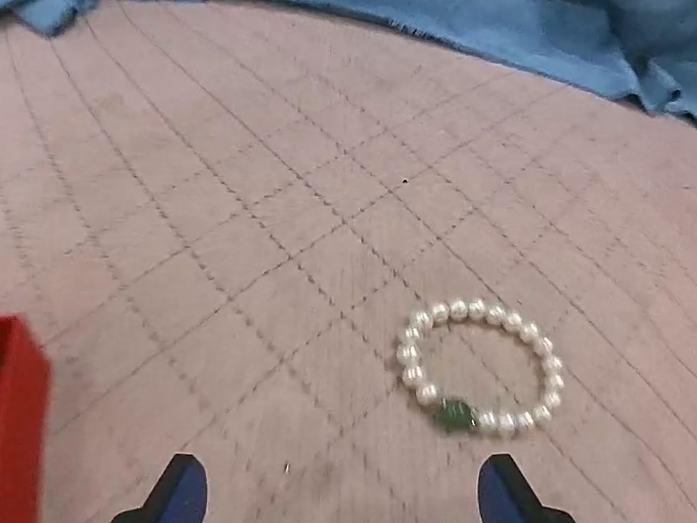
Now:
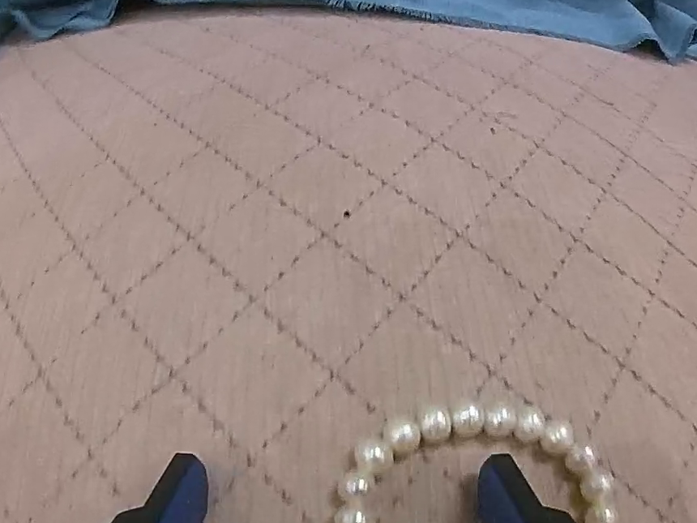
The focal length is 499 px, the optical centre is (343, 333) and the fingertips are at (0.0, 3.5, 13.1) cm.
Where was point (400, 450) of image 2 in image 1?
[438, 320]
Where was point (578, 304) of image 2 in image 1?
[547, 263]
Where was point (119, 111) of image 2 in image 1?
[229, 76]
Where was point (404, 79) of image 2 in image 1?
[446, 97]
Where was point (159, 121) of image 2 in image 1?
[265, 92]
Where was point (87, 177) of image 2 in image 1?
[212, 122]
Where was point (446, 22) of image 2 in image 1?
[478, 56]
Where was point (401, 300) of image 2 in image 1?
[437, 240]
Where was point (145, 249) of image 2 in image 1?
[267, 179]
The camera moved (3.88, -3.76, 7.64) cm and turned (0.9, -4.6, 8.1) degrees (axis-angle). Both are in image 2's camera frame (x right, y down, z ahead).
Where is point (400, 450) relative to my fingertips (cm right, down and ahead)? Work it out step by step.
Same point in image 1: (438, 320)
Lens distortion: small
With the camera's turn undone = (438, 320) rotated by (-0.9, 4.6, -8.1) degrees = (478, 311)
Parallax in y = 311 - 450 = -139 px
Pixels from centre = 311 - 333 = -22 px
Depth = (focal length × move down - pixels from centre × move ahead) / parallax = (499 × (-3.76) - (-22) × 7.64) / (-139) = (-1876.24 - (-168.08)) / (-139) = -1708.16 / (-139) = 12.3 cm
Right of the camera = (x - centre x) × depth / focal length = (400 - 343) × 12.3 / 499 = 1.4 cm
Down from the camera = (y - centre y) × depth / focal length = (450 - 333) × 12.3 / 499 = 2.9 cm
Offset = (right, down, depth) - fingertips = (1.4, 2.9, 12.3) - (0.0, 3.5, 13.1) = (1.4, -0.6, -0.8) cm
Between the fingers? yes
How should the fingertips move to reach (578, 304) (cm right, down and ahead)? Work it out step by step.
Same point in image 1: (547, 263)
Lens distortion: too large to triangulate
Depth by eye ≈ 14.8 cm
Right of the camera ≈ 7.6 cm
Down from the camera ≈ -0.9 cm
Offset = (right, down, depth) - fingertips = (7.6, -0.9, 14.8) - (0.0, 3.5, 13.1) = (7.6, -4.4, 1.7) cm
Between the fingers? no
